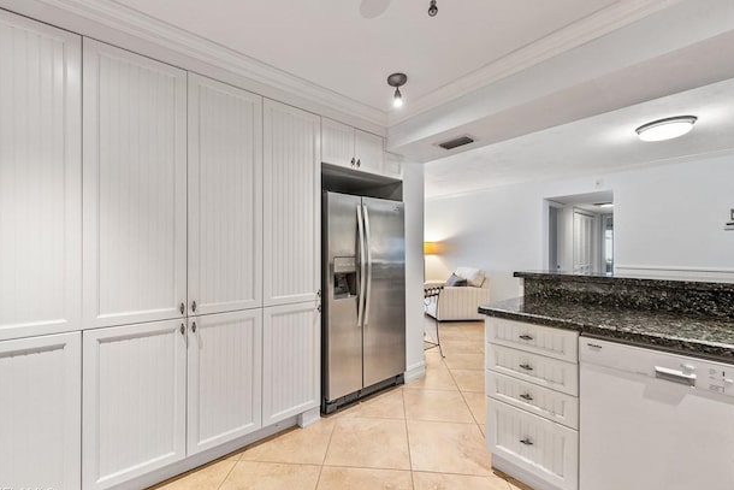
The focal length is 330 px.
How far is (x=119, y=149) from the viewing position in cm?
160

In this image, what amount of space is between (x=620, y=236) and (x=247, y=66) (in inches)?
219

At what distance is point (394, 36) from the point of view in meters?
1.80

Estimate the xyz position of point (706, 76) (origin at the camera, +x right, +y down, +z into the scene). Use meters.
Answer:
(1.70, -0.85, 1.68)

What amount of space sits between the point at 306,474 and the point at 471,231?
5894 mm

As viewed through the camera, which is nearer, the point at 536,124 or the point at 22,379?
the point at 22,379

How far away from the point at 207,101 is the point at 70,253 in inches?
41.9

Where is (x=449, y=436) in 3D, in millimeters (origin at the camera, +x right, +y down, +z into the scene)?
(567, 1322, 2254)

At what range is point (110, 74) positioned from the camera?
1581 mm

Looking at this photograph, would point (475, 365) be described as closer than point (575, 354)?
No

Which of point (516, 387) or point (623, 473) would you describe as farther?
point (516, 387)

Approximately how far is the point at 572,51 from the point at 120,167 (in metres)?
2.43

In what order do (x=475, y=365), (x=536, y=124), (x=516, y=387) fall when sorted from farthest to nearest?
(x=475, y=365), (x=536, y=124), (x=516, y=387)

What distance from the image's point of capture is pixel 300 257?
2324mm

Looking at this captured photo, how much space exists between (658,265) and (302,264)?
5147 millimetres

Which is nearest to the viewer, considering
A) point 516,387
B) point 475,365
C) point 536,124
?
point 516,387

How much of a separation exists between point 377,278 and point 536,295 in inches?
46.8

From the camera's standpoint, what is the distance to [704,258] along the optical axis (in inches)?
171

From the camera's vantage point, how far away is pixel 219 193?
192cm

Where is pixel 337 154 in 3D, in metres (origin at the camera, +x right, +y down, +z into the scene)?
(-0.23, -0.71, 2.55)

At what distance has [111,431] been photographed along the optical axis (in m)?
1.57

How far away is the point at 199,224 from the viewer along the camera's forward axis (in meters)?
1.84

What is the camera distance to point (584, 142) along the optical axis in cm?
379
